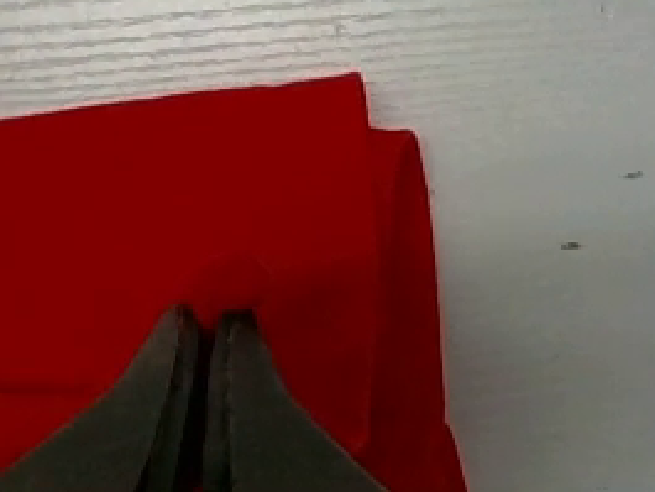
What's the distance from my viewpoint to the surface at [60, 156]? Report lengths in millimetres. Format: JSON -> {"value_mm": 232}
Based on this photo, what's the distance between the surface at [156, 35] and the surface at [582, 218]? Report lengths in millimetres. Format: JSON -> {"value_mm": 110}
Give me the depth of the surface at [102, 312]. Report lengths in millimetres. Format: JSON -> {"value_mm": 233}
Find the distance between the surface at [582, 218] and the camera. Report lengths in millimetres. Format: JSON -> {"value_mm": 234}
I want to know how far the surface at [156, 35] is from the camera. Report lengths in millimetres. Format: JSON -> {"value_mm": 229}
What depth would a depth sensor at the camera report for the surface at [216, 201]? Report lengths in millimetres. Format: JSON -> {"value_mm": 231}
Looking at this photo, what's the depth of the surface at [626, 270]? Report lengths in millimetres. Format: JSON -> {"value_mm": 236}
